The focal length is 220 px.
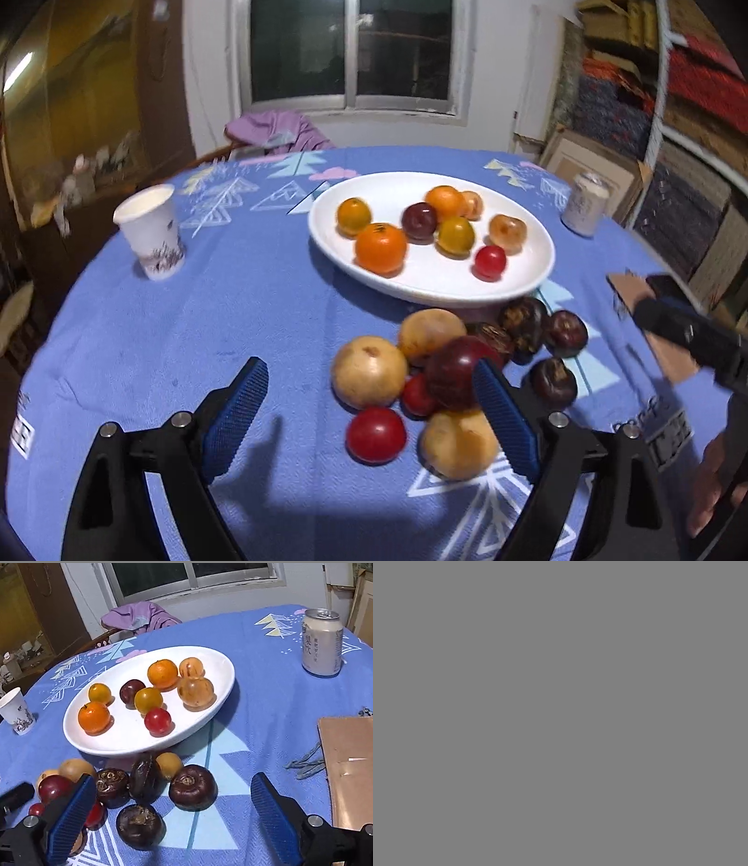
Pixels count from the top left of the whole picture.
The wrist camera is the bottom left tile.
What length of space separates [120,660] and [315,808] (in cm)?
50.0

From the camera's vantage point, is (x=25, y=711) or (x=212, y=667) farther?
(x=25, y=711)

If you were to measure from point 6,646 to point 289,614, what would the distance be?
1.883 metres

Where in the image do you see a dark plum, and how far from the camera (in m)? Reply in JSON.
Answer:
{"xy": [132, 692], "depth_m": 0.303}

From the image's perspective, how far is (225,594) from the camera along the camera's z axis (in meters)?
1.226

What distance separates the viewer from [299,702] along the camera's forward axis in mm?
258

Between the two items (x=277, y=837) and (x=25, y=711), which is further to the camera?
(x=25, y=711)

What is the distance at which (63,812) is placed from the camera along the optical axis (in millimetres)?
72

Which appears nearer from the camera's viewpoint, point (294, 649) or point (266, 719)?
point (266, 719)

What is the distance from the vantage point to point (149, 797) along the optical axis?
0.643 ft

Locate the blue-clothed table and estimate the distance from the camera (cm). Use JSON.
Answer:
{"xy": [264, 701], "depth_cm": 27.6}

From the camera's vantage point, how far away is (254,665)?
348mm

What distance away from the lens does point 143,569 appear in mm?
1276

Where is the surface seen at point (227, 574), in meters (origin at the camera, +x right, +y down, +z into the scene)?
(0.278, -0.914, 1.224)

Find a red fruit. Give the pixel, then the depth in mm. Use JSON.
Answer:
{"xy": [158, 721], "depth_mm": 248}

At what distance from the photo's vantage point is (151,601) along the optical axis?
1366mm

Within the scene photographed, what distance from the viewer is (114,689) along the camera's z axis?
1.249ft

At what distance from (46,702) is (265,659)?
49.0 centimetres

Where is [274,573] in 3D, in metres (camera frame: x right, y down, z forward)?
(0.586, -0.919, 1.151)

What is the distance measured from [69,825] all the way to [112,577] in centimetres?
165.8
